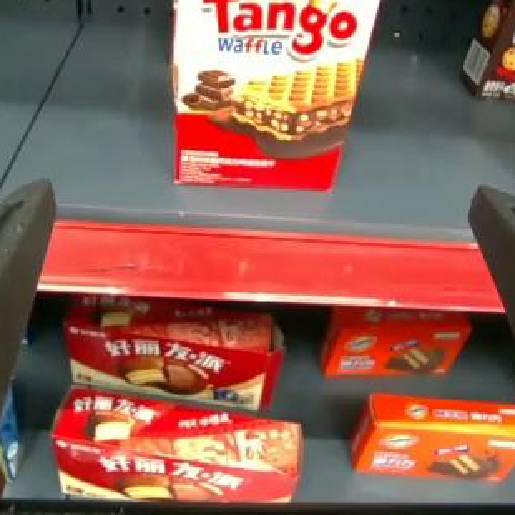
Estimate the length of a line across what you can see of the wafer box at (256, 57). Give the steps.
Real span ≈ 9.8 cm
Edges: (173, 52), (365, 65)
Span in pixels = √((365 − 173)² + (65 − 52)²) = 192 px
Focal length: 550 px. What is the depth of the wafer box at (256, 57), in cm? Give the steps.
Distance from the camera = focal length × real span / span in pixels = 550 × 9.8 / 192 = 28.1 cm
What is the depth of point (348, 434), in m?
0.633
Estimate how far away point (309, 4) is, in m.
0.260
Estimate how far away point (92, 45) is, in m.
0.464
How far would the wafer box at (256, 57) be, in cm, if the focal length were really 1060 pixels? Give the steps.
Distance from the camera = focal length × real span / span in pixels = 1060 × 9.8 / 192 = 54.1 cm
